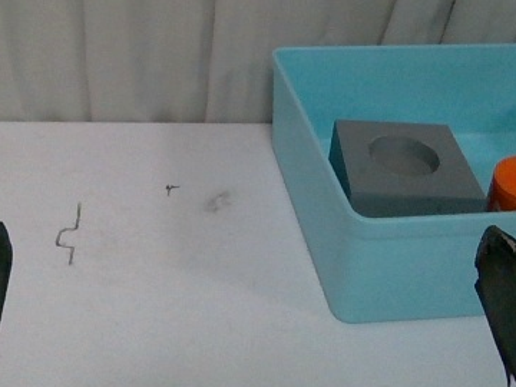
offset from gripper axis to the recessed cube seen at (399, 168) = right: 152 mm, down: 175 mm
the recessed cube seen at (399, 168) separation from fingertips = 350 mm
